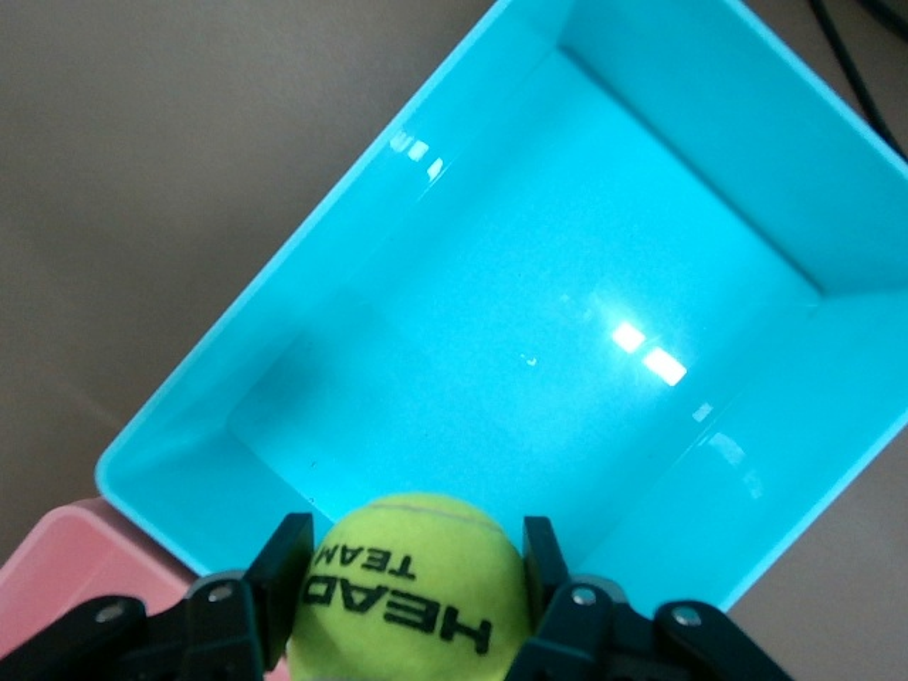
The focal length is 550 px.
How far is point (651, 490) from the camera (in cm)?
33.0
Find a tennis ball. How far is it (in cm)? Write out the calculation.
Position in the image: (414, 589)
Opposite edges: (302, 587), (524, 587)
Apparent size = 524 - 302 = 222 px
Physical size ≈ 5.3 cm
Distance = focal length * physical size / apparent size = 550 * 5.3 / 222 = 13.1 cm
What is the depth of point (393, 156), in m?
0.24
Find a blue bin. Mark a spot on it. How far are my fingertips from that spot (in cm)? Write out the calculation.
Where the fingertips would meet: at (421, 542), depth ≈ 16.4 cm
Blue bin: at (598, 298), depth ≈ 32.6 cm
Forward = object depth - fingertip depth = 32.6 - 16.4 = 16.2 cm
Right of the fingertips ≈ 9.4 cm
Down from the fingertips ≈ -8.6 cm
Straight-line distance = sqrt(forward^2 + right^2 + down^2) = sqrt(16.2^2 + 9.4^2 + (-8.6)^2) = 20.6 cm
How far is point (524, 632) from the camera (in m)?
0.13
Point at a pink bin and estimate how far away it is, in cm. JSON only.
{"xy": [82, 554], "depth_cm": 24.3}
